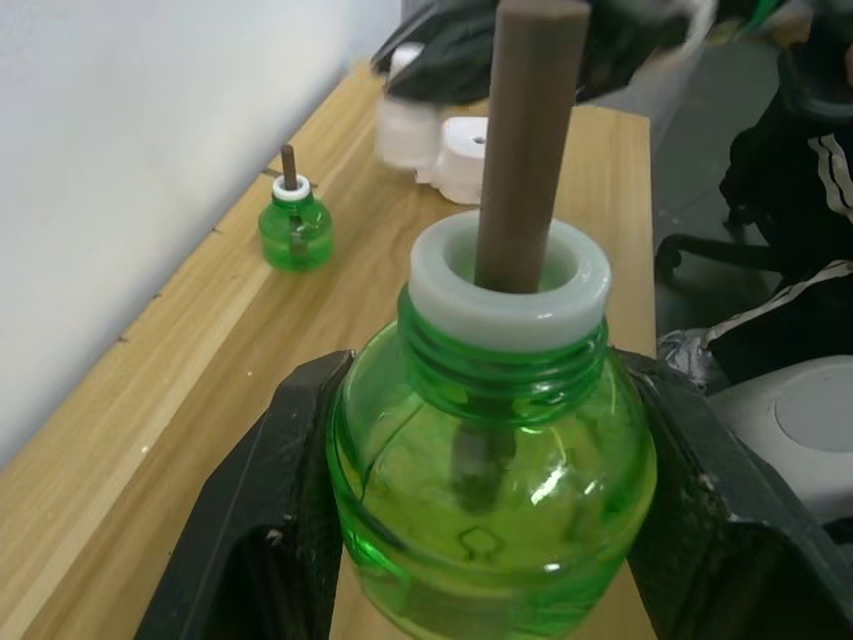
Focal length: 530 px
(1) If this photo were rotated 180 degrees, which side of the ribbed white cap at (511, 323) would the green liquid bottle at (295, 226) be on: right or left?
Solution: right
(2) Which side of the green liquid bottle at (295, 226), right or left from the camera's view, is nearer to the ribbed white cap at (511, 323) for a hand to reach in?
Solution: right
